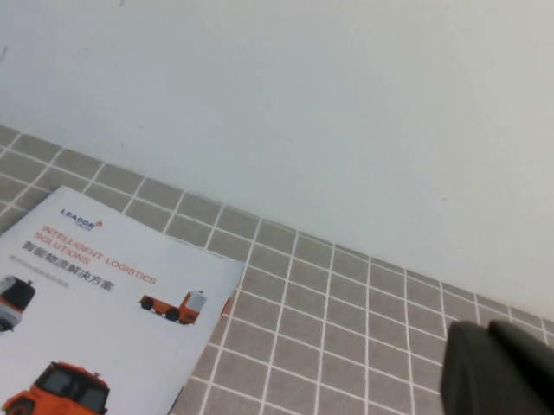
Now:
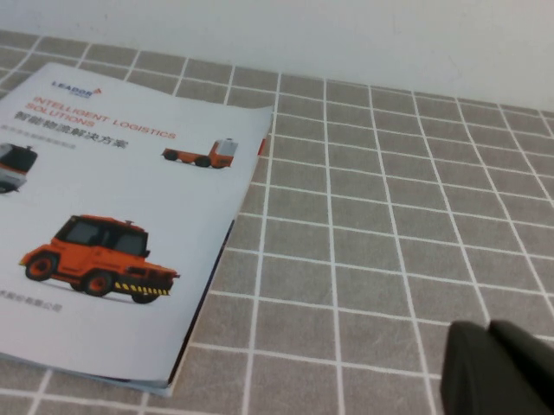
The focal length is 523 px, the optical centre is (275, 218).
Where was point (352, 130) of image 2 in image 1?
[307, 295]
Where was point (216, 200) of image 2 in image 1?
[174, 359]
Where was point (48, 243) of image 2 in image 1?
[28, 389]
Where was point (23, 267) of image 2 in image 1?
[4, 412]
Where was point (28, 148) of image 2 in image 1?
[29, 283]
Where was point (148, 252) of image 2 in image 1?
[106, 409]
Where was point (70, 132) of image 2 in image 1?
[67, 268]
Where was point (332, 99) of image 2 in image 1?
[299, 256]
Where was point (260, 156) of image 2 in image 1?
[222, 314]
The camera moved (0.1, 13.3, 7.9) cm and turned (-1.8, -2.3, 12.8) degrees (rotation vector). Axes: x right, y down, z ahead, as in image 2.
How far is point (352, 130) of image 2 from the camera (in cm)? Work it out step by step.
In image 1: (307, 295)
Lens distortion: small
Corrected for the turn = (307, 295) rotated by (1.8, 2.3, -12.8) degrees = (342, 267)
Disparity in y = 267 - 130 = 137 px
Pixels from centre = 267 - 218 = 49 px
Depth = (focal length * move down - pixels from centre * move ahead) / disparity = (523 * 13.3 - 49 * 7.9) / 137 = (6955.9 - 387.1) / 137 = 6568.8 / 137 = 47.9 cm
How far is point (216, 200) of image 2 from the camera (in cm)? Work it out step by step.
In image 1: (174, 359)
Lens distortion: small
Corrected for the turn = (174, 359) rotated by (1.8, 2.3, -12.8) degrees = (228, 357)
Disparity in y = 357 - 200 = 157 px
Pixels from centre = 357 - 218 = 139 px
Depth = (focal length * move down - pixels from centre * move ahead) / disparity = (523 * 13.3 - 139 * 7.9) / 157 = (6955.9 - 1098.1) / 157 = 5857.8 / 157 = 37.3 cm
